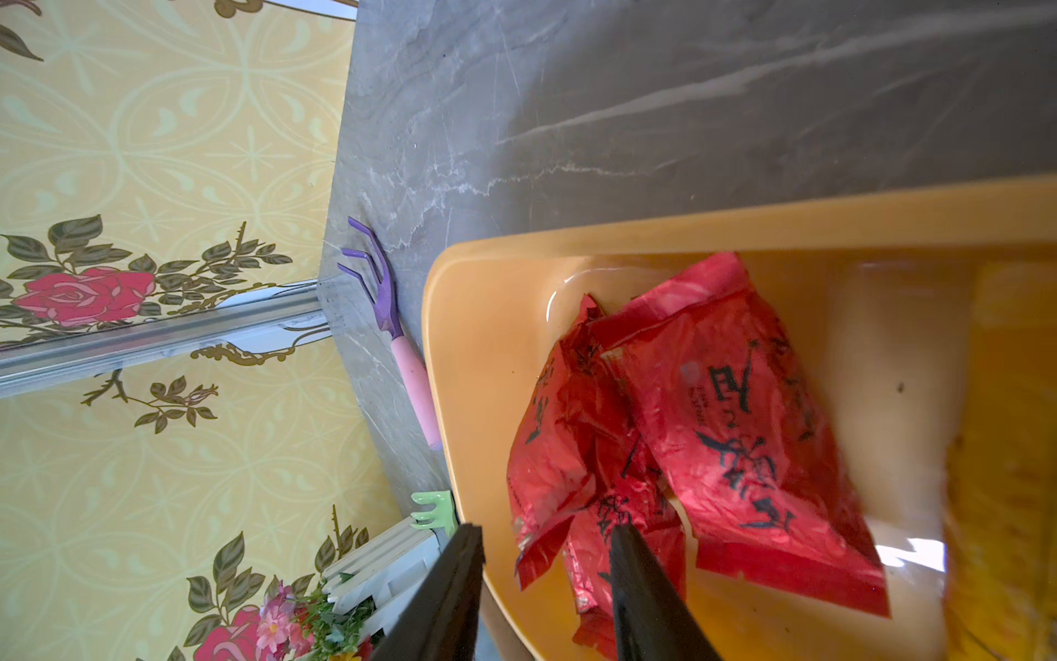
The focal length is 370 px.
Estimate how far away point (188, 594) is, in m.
0.469
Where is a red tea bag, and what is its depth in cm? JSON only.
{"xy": [699, 354], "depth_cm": 10.5}
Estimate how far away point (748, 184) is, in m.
0.114
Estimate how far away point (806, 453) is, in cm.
9.3
